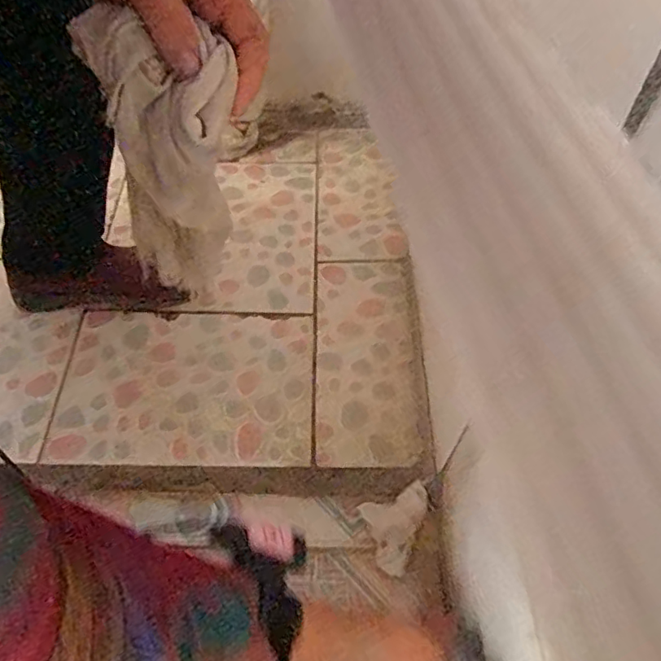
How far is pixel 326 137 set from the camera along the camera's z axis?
93.8 cm

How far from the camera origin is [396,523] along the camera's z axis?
57.7cm

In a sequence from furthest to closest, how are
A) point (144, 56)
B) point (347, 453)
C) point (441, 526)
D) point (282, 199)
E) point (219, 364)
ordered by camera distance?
point (282, 199)
point (219, 364)
point (347, 453)
point (441, 526)
point (144, 56)

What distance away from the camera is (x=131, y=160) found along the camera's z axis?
32.5 cm

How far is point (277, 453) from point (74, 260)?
0.359 metres

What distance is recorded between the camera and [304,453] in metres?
0.630

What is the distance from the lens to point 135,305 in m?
0.725

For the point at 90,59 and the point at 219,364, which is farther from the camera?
the point at 219,364

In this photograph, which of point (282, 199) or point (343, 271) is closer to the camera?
point (343, 271)

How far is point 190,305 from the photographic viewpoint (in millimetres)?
737

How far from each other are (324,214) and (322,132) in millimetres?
189

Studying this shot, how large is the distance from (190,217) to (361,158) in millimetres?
598

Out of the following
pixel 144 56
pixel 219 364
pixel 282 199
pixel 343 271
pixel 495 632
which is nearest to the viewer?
pixel 144 56

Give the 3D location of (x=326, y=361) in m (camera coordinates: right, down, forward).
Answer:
(-0.006, 0.038, 0.701)

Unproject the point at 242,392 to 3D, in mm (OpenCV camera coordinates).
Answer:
(-103, 73, 671)

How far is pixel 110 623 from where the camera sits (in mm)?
290

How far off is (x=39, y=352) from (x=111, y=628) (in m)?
0.494

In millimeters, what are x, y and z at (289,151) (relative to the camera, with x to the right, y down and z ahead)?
(-67, -294, 929)

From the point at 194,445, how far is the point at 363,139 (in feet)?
1.829

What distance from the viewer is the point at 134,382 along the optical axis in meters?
0.686

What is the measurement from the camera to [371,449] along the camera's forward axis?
632mm

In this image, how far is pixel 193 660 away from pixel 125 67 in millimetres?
322

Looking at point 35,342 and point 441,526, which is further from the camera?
point 35,342
